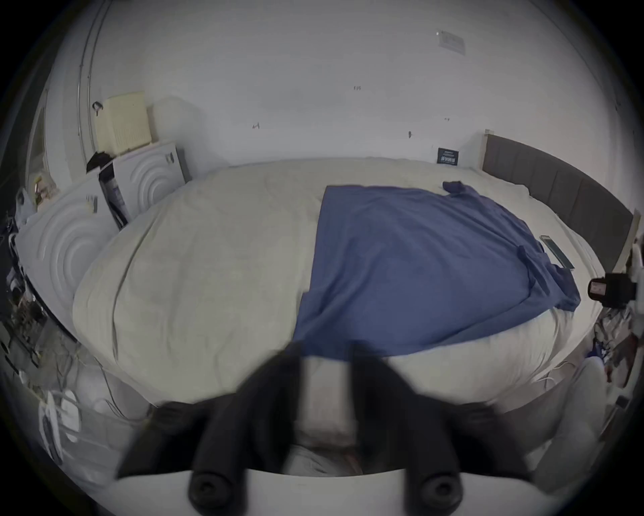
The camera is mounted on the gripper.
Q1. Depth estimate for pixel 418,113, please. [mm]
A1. Approximately 878 mm

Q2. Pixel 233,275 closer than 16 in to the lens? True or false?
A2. True

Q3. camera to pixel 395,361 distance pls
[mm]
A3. Approximately 188 mm

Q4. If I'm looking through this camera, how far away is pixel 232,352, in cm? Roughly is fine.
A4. Approximately 20 cm

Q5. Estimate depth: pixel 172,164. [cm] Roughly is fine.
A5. Approximately 93 cm

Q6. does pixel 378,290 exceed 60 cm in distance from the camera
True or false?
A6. False

